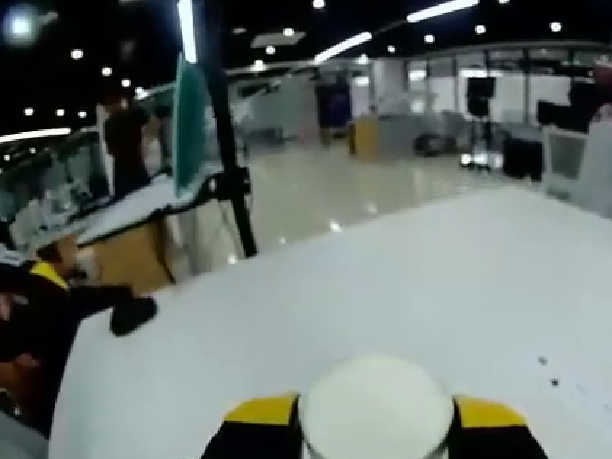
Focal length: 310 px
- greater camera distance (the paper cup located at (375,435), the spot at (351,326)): The spot at (351,326)
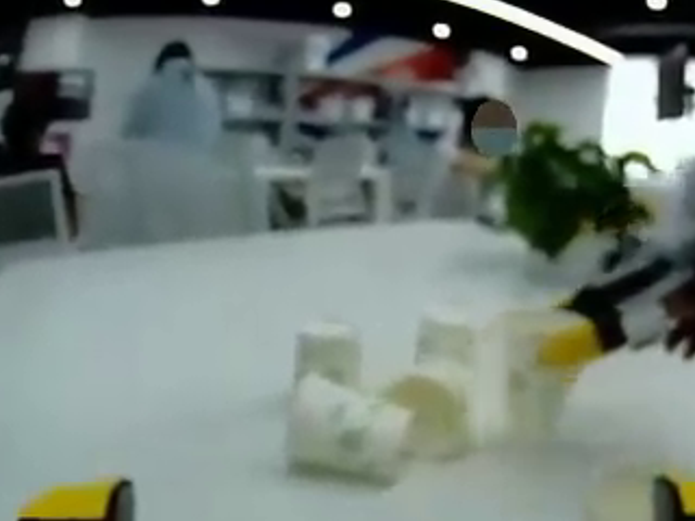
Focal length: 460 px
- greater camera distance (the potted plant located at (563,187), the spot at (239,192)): The spot at (239,192)
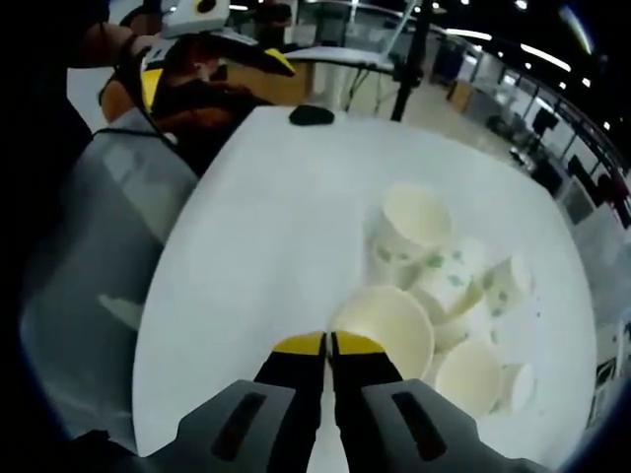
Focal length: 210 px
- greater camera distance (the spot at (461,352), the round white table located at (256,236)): The round white table located at (256,236)
